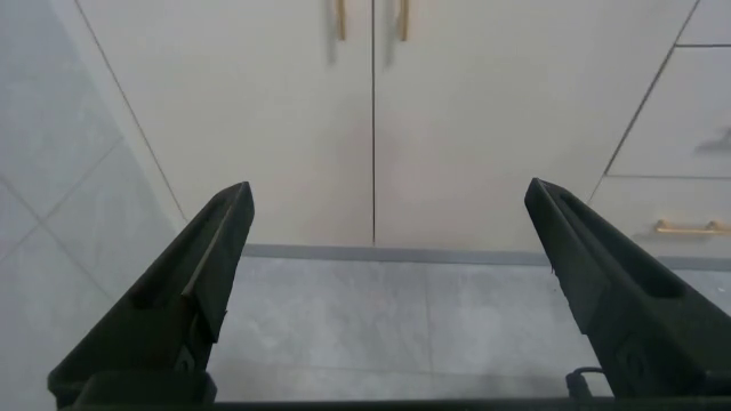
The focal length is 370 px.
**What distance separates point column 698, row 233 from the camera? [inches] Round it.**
27 in

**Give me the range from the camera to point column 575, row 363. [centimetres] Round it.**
71 cm

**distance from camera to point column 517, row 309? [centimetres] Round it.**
78 cm

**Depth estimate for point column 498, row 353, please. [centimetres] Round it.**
72 cm

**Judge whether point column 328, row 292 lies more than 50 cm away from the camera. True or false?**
true

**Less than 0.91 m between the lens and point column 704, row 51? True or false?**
true

